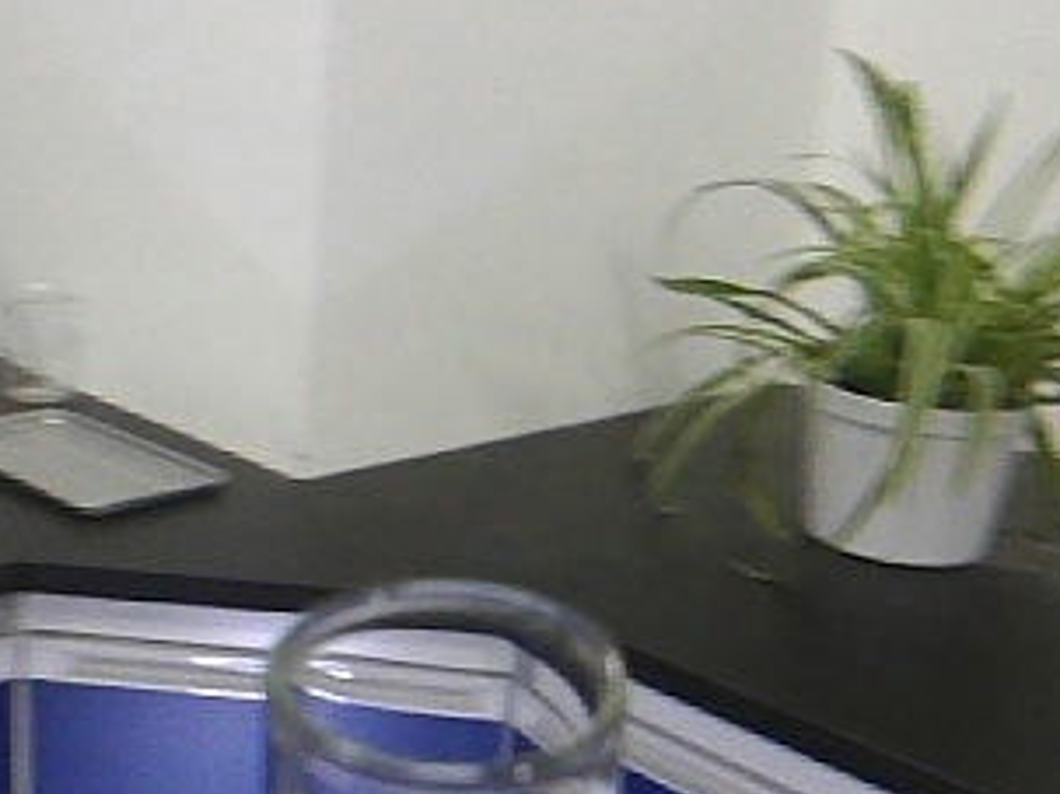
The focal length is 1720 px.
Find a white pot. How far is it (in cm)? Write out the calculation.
Location: (942, 515)
Opposite edges: (801, 465), (1005, 496)
Apparent size = √((1005 - 801)² + (496 - 465)²) = 206 px
Actual size ≈ 15.2 cm
Depth = focal length · actual size / apparent size = 1720 · 15.2 / 206 = 126.9 cm
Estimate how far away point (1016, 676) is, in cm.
113.0
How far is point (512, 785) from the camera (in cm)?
9.8
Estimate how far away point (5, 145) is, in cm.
158.8
